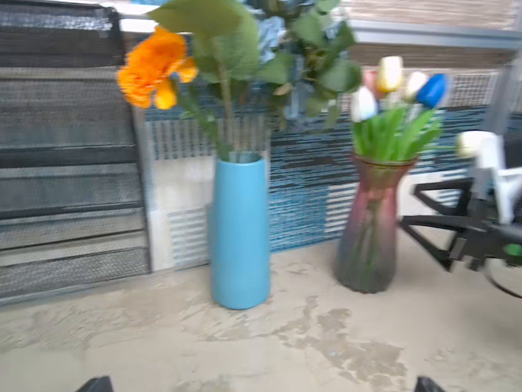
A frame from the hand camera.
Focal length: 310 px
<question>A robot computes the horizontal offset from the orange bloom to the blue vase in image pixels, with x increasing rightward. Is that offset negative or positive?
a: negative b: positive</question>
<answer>b</answer>
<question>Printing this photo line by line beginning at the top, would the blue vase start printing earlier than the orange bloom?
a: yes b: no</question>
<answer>b</answer>
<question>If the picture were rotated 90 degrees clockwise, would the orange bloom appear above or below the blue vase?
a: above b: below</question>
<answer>a</answer>
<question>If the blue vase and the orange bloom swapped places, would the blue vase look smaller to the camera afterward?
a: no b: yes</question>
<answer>a</answer>
